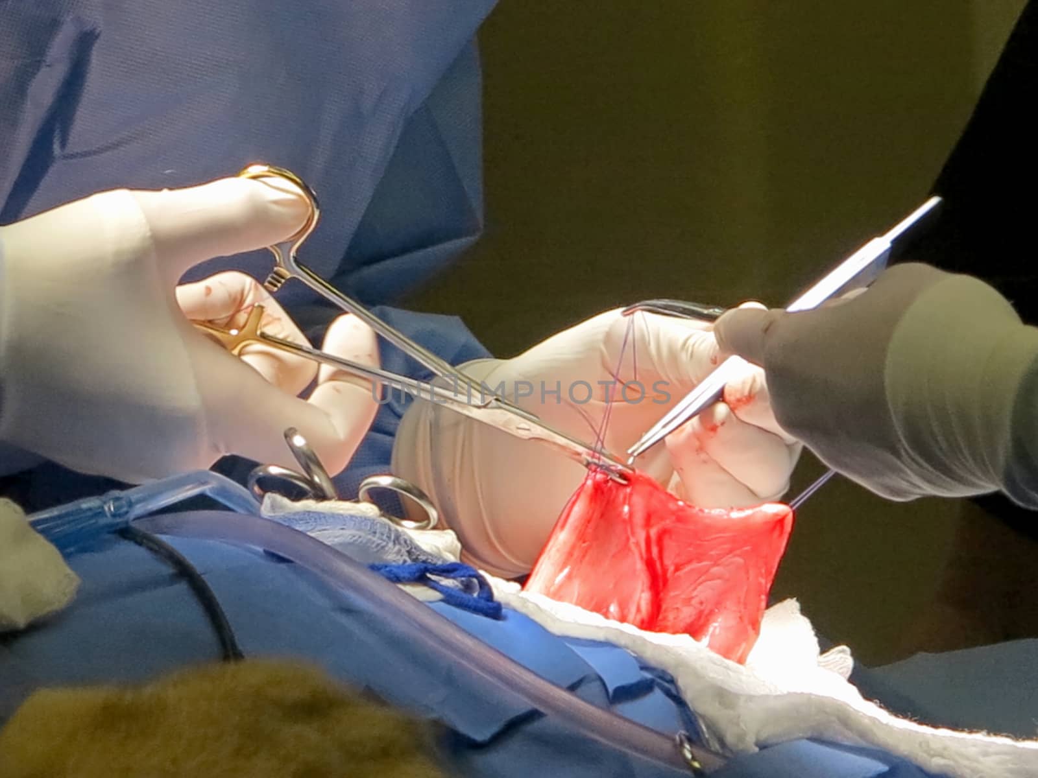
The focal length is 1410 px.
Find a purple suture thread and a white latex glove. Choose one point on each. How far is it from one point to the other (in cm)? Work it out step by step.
Purple suture thread: pixel (617, 380), depth ≈ 57.3 cm
White latex glove: pixel (543, 478), depth ≈ 57.6 cm
Gap in the image plane ≈ 5.0 cm
Depth gap = 57.6 - 57.3 = 0.3 cm
Straight-line distance = √(gap in the image plane² + depth gap²) = √(5.0² + 0.3²) = 5.0 cm
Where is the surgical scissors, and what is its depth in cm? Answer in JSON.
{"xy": [462, 383], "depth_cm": 53.8}
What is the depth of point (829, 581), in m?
0.648
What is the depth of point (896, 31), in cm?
66.0
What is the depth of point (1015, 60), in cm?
61.7
